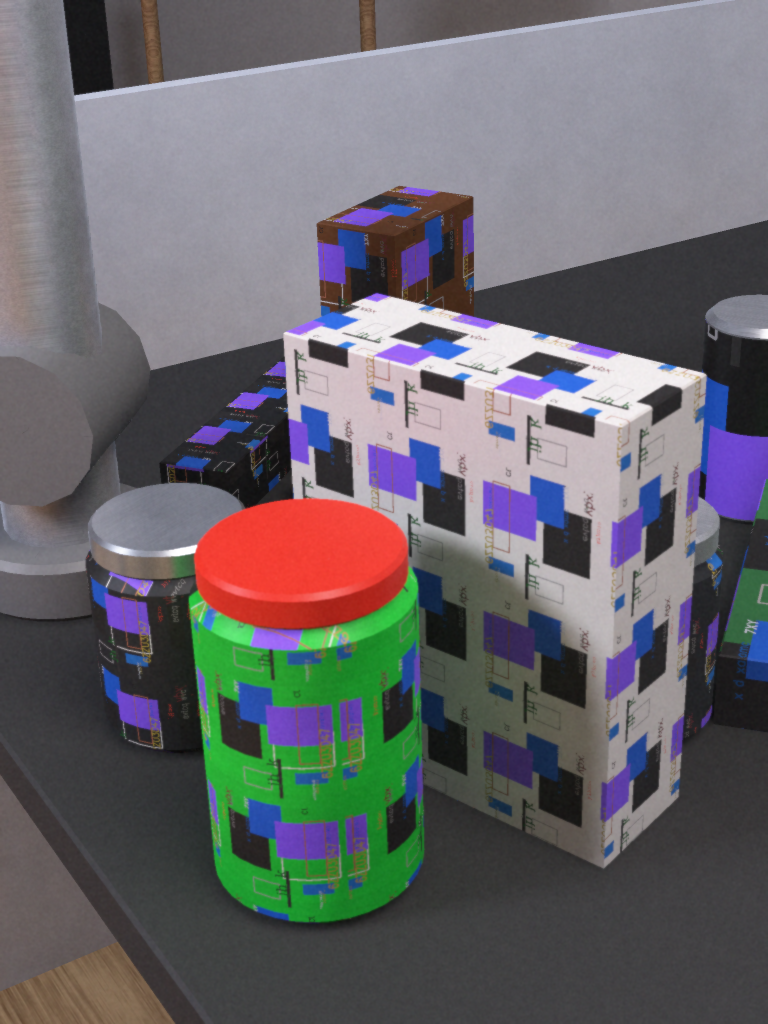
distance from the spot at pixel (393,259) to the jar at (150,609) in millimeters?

Approx. 319 millimetres

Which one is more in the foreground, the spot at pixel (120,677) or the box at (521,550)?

The box at (521,550)

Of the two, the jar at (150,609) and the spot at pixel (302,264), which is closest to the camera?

The jar at (150,609)

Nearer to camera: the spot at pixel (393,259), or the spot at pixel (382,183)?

The spot at pixel (393,259)

